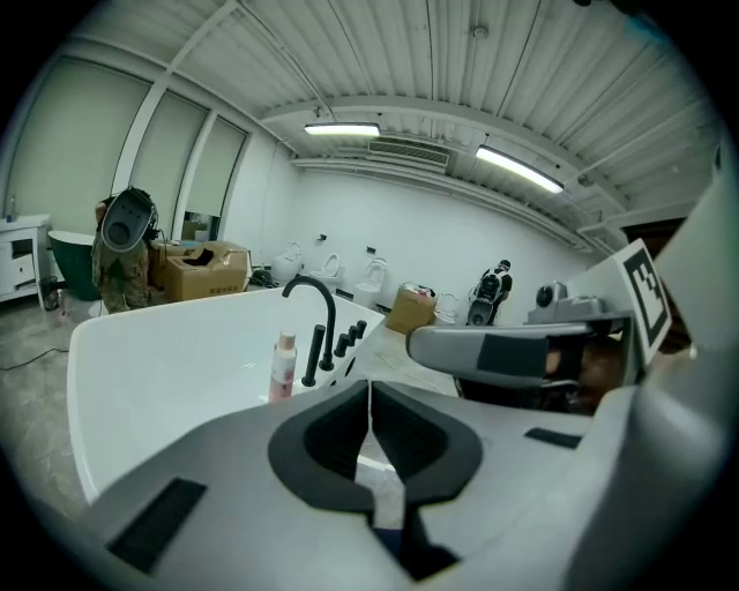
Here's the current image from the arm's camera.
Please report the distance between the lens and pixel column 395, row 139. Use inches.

87.4

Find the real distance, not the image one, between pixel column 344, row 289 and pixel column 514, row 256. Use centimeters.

349.9

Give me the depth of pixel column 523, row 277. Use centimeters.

275.4

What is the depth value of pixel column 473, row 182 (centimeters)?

271.1

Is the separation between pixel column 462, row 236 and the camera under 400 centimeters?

Yes

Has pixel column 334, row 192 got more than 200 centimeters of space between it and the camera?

Yes

